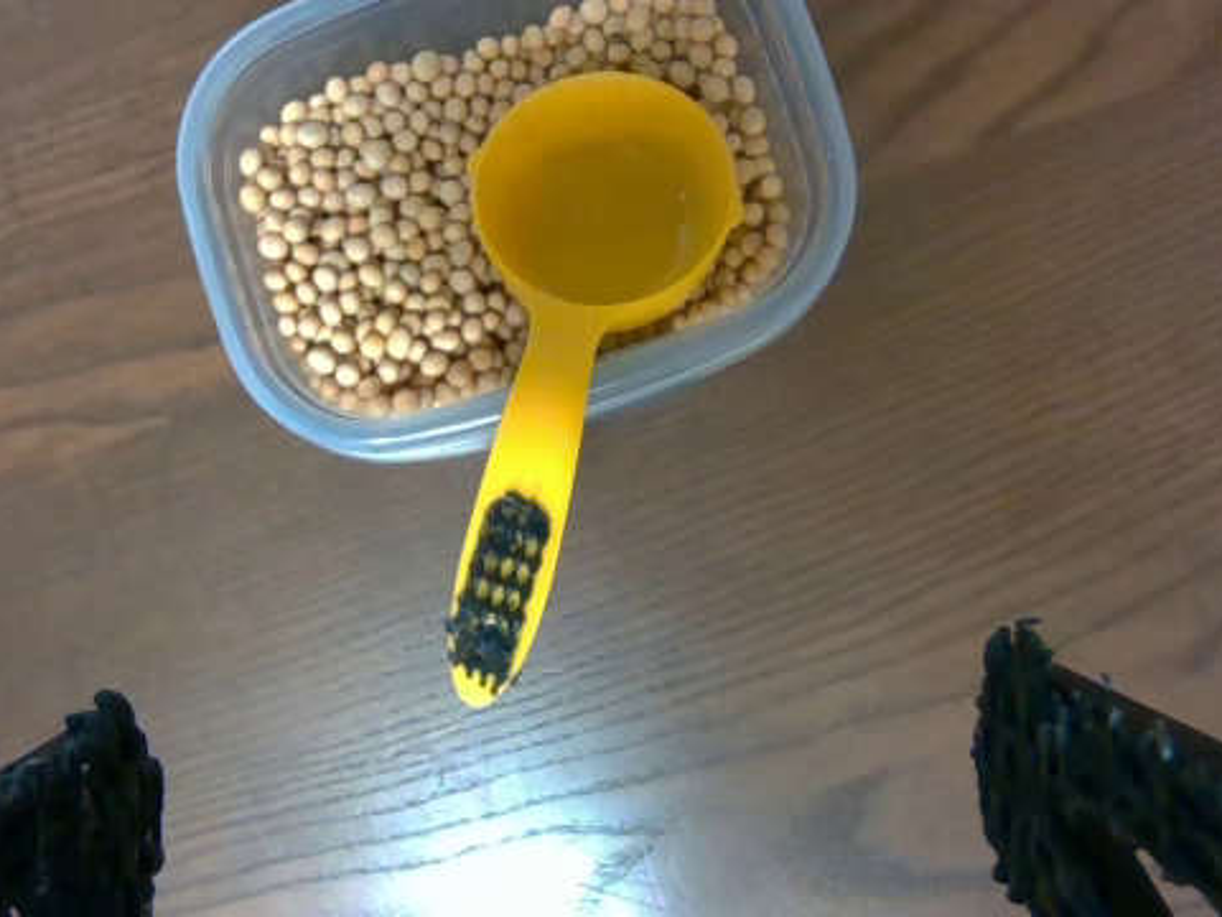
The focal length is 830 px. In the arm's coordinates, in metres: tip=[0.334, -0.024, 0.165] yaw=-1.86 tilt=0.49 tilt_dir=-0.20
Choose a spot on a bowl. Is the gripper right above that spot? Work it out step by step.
Bowl: pixel (426, 434)
Spot straight below the gripper: (560, 596)
Error right in the picture ≈ -0.033 m
Error up in the picture ≈ 0.047 m
Picture right, in the arm's axes = (cos(yaw), sin(yaw)) = (cos(-1.86), sin(-1.86)) = (-0.285, -0.958)
Picture up, in the arm's axes = (-sin(yaw), cos(yaw)) = (0.958, -0.285)
Move = error right × picture right + error up × picture up = -0.033 × (-0.285, -0.958) + 0.047 × (0.958, -0.285) = (0.054, 0.018) m
New position = tip + move = (0.334, -0.024) + (0.054, 0.018) = (0.388, -0.006) m
Distance to move = √(0.054² + 0.018²) = 0.057 m
Lined up (within 0.02 m)? 0.057 ≥ 0.02, so no
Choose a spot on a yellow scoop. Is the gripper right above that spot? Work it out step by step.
Yellow scoop: pixel (602, 166)
Spot straight below the gripper: (560, 596)
Error right in the picture ≈ 0.011 m
Error up in the picture ≈ 0.118 m
Picture right, in the arm's axes = (cos(yaw), sin(yaw)) = (cos(-1.86), sin(-1.86)) = (-0.285, -0.958)
Picture up, in the arm's axes = (-sin(yaw), cos(yaw)) = (0.958, -0.285)
Move = error right × picture right + error up × picture up = 0.011 × (-0.285, -0.958) + 0.118 × (0.958, -0.285) = (0.110, -0.044) m
New position = tip + move = (0.334, -0.024) + (0.110, -0.044) = (0.444, -0.068) m
Distance to move = √(0.110² + (-0.044)²) = 0.118 m
Lined up (within 0.02 m)? 0.118 ≥ 0.02, so no
